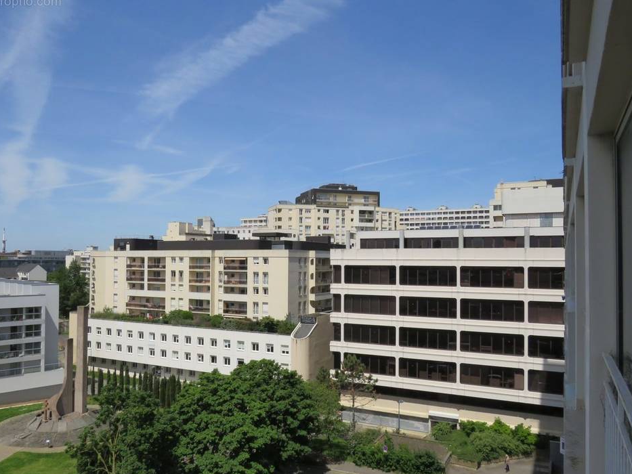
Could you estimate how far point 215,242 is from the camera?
5238 centimetres

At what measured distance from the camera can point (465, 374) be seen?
30.0m

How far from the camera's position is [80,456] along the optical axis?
15559 millimetres

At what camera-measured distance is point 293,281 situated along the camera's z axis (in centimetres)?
4762

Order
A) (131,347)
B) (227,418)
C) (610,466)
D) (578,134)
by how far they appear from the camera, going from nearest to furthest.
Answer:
(610,466) < (578,134) < (227,418) < (131,347)

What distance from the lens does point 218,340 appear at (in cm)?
3926

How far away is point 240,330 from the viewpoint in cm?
3985

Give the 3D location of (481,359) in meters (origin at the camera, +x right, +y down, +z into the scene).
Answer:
(9.90, 7.34, 29.55)

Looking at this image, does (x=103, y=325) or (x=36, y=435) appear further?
(x=103, y=325)

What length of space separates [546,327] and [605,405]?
27.2 metres

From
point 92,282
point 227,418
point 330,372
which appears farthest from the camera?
point 92,282

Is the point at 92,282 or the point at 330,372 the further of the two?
the point at 92,282

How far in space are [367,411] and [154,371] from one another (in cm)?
2022

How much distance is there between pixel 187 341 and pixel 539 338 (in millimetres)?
26843

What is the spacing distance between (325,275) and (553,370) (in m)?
28.6

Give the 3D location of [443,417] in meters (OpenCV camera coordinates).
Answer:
(7.68, 10.90, 29.60)

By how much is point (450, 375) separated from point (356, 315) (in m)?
7.07

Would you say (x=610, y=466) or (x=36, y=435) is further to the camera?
(x=36, y=435)

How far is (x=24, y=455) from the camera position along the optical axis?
2667cm

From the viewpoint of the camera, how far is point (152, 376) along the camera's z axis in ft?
120

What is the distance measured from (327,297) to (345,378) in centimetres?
2323

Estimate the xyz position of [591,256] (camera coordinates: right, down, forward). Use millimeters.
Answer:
(2123, 156, 3847)

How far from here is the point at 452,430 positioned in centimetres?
2914
